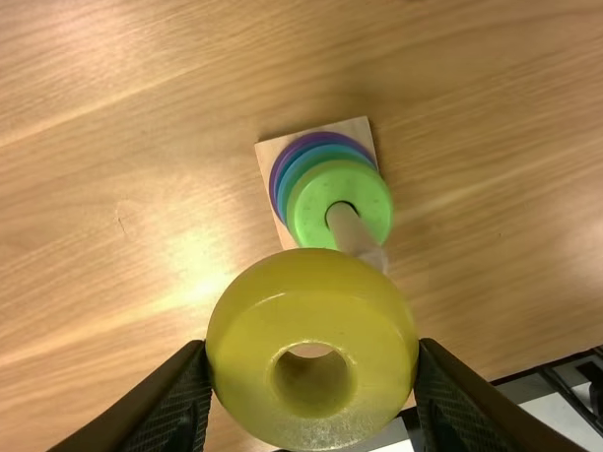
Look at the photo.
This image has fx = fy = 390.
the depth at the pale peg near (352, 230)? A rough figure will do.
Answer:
Its depth is about 0.14 m.
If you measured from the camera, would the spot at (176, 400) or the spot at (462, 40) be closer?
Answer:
That would be the spot at (176, 400).
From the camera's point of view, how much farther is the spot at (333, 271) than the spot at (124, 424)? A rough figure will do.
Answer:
0.02 m more distance.
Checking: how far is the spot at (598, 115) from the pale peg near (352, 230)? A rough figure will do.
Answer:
About 0.28 m.
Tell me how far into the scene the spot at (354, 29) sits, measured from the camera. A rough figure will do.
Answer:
The spot at (354, 29) sits about 0.27 m away.
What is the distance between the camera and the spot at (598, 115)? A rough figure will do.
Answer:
It's 0.30 m away.
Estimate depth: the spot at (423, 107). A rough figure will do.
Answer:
It's 0.29 m away.
